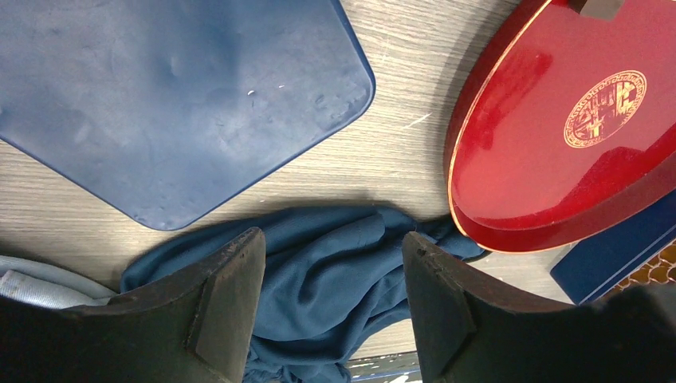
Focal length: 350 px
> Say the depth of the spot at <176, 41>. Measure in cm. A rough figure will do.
17 centimeters, roughly.
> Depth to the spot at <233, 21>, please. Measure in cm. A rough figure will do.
I'd say 17 centimeters.
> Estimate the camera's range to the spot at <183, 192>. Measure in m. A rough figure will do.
I'd say 0.23 meters.
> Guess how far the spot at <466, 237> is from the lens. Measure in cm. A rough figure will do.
Estimated at 31 centimeters.
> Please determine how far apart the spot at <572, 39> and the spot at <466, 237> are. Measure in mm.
Around 170 millimeters, point to point.
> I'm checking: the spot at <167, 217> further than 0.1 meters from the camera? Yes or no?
yes
